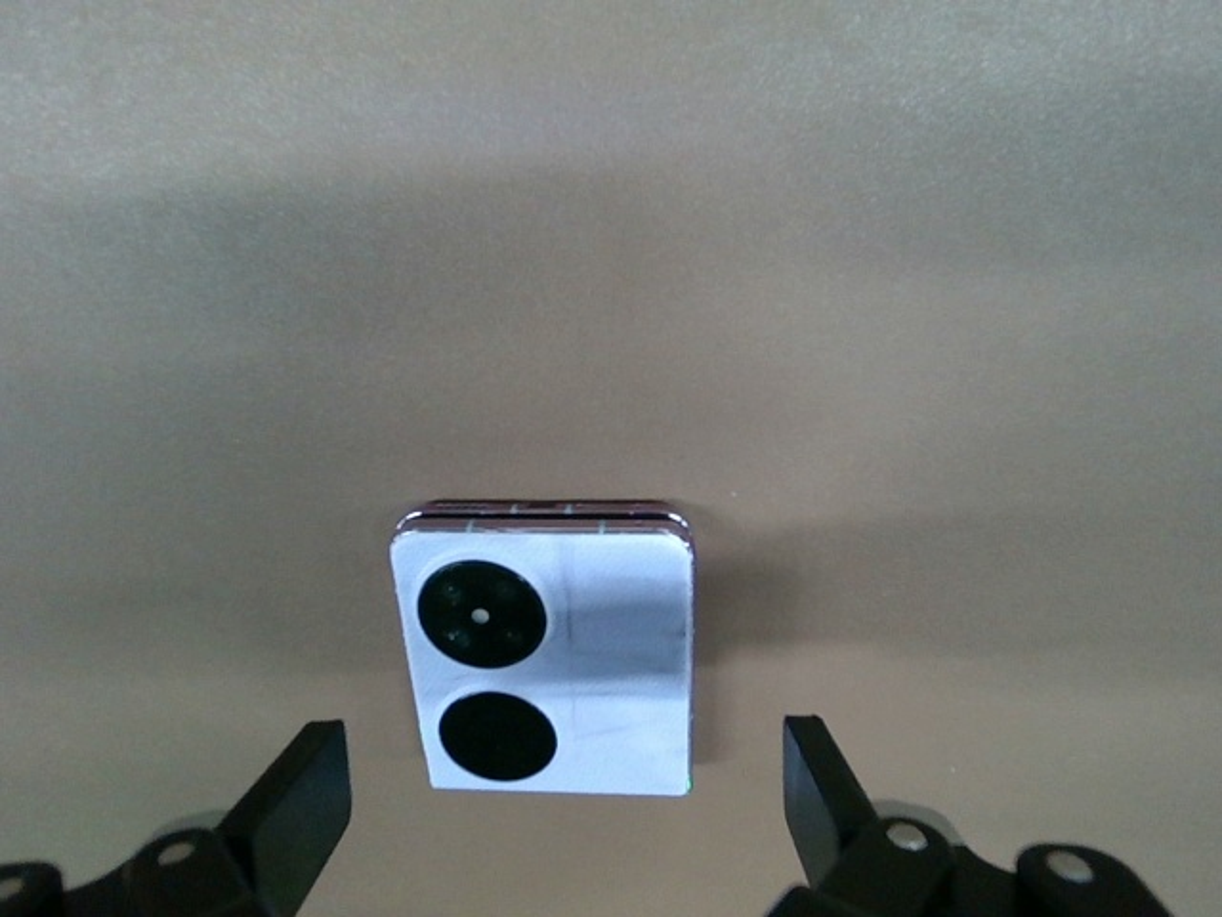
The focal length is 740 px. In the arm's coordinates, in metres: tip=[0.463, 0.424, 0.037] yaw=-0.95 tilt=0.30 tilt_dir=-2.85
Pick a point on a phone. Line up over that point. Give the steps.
Phone: at (548, 610)
Going straight down, the gripper lands at: (579, 672)
Error right in the image: about -0.007 m
Error up in the image: about 0.017 m
Image right, in the arm's axes = (cos(yaw), sin(yaw)) = (cos(-0.95), sin(-0.95)) = (0.582, -0.813)
Image up, in the arm's axes = (-sin(yaw), cos(yaw)) = (0.813, 0.582)
Move = error right * image right + error up * image up = -0.007 * (0.582, -0.813) + 0.017 * (0.813, 0.582) = (0.010, 0.016) m
Target = tip + move = (0.463, 0.424) + (0.010, 0.016) = (0.473, 0.440) m
Length of the move = sqrt(0.010^2 + 0.016^2) = 0.019 m
Already lined up (within 0.02 m)? 0.019 < 0.02, so yes
